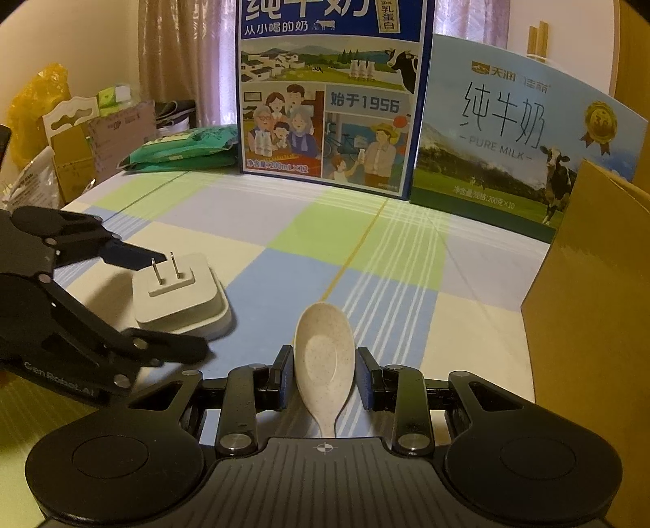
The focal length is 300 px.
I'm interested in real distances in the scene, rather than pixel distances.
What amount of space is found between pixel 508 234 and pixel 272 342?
11.18 inches

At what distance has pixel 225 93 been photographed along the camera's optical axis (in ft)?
3.939

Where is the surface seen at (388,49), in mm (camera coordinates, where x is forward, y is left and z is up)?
(240, -66, 236)

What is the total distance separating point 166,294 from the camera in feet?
0.556

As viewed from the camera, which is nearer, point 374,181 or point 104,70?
point 374,181

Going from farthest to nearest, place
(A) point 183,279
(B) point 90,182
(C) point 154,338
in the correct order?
(B) point 90,182 → (A) point 183,279 → (C) point 154,338

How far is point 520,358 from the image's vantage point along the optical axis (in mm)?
173

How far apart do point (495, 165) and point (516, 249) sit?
94mm

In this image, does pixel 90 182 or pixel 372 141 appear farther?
pixel 90 182

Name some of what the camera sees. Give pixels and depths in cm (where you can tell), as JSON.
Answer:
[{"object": "green packet", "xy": [183, 148], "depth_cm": 37.6}, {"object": "brown cardboard box", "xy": [589, 293]}, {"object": "adapter", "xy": [181, 295], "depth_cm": 16.9}, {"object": "beige speckled spoon", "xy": [325, 362], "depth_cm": 14.4}]

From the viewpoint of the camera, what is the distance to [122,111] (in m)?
0.808

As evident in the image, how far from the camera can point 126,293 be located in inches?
8.16

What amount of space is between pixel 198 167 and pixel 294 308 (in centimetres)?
31.3

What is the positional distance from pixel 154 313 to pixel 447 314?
194 millimetres

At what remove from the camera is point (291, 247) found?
26.0cm

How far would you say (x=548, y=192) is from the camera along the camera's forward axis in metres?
0.260

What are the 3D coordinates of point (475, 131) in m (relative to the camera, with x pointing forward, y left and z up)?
(0.260, -0.158, 0.155)

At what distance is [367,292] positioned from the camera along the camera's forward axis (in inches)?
8.67
